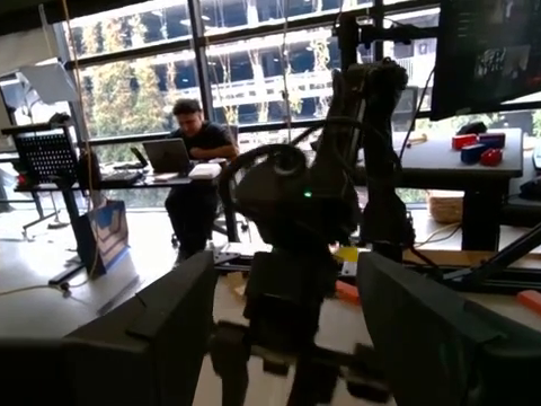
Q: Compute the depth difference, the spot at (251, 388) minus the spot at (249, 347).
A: Seen from the camera, the spot at (251, 388) lies further off than the spot at (249, 347) by about 214 mm.
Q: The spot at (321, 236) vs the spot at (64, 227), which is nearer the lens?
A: Looking at the spot at (321, 236) and the spot at (64, 227), the camera sits closer to the spot at (321, 236).
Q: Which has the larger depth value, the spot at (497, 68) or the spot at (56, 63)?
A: Between the spot at (497, 68) and the spot at (56, 63), the one lying at greater depth is the spot at (56, 63).
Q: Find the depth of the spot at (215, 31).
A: Along the camera's viewing axis, the spot at (215, 31) is 3192 mm out.
